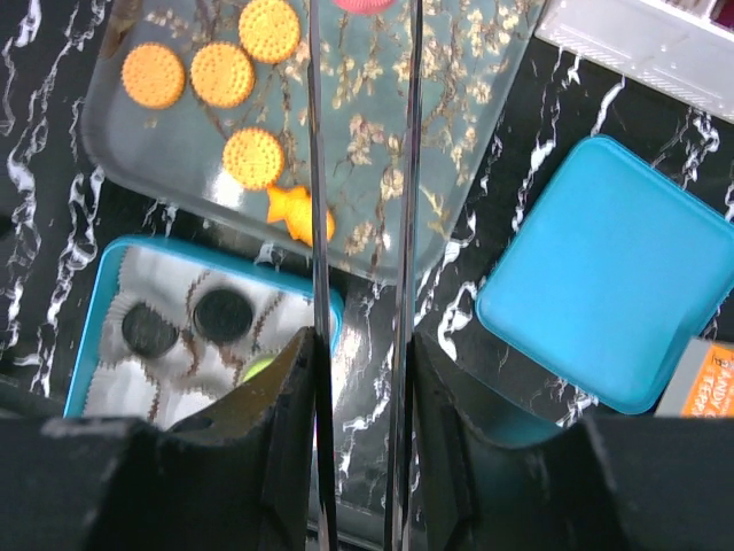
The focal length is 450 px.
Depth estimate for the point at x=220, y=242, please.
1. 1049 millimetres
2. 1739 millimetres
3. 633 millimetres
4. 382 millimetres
4
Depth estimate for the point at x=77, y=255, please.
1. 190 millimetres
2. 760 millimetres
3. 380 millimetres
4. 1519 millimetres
3
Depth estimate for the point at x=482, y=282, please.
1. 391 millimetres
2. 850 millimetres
1
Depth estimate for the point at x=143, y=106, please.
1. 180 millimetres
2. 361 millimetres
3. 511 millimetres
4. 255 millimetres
2
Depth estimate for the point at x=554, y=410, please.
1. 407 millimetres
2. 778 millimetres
1
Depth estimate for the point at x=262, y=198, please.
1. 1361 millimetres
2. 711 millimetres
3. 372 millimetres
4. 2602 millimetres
3
